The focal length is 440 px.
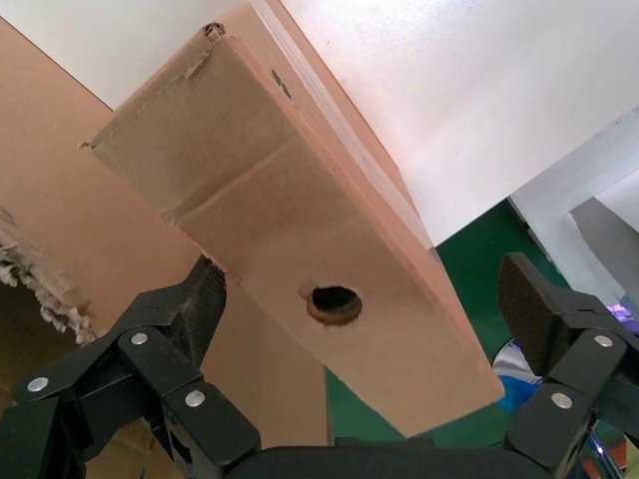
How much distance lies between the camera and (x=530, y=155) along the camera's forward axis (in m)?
0.379

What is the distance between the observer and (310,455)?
71 mm

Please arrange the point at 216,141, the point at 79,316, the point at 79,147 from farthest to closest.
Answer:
1. the point at 79,147
2. the point at 79,316
3. the point at 216,141

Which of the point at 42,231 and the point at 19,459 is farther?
the point at 42,231

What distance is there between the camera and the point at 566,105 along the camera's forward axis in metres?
0.353

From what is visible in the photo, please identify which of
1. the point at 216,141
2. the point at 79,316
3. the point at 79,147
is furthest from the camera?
the point at 79,147

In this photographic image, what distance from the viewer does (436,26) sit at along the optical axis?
0.307 meters

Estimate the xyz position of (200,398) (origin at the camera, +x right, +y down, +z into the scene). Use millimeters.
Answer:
(-24, 32, 86)

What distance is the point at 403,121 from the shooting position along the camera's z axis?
0.350m

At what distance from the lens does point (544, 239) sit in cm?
77.1

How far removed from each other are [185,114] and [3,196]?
161 millimetres

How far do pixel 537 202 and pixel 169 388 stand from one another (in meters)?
0.750

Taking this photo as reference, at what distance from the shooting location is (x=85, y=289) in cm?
22.9

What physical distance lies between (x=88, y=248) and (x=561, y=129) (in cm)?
37.3

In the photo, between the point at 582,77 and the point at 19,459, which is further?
the point at 582,77

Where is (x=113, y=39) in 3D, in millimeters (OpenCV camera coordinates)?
(-137, -134, 295)

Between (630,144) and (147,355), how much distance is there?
0.785 m

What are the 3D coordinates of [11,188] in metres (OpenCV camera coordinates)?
(-0.157, -0.026, 0.226)

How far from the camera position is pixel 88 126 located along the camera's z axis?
304mm

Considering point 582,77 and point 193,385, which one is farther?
point 582,77

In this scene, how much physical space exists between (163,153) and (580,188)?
0.752m

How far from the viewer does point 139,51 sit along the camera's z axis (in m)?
0.302

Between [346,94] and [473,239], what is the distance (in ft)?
2.304
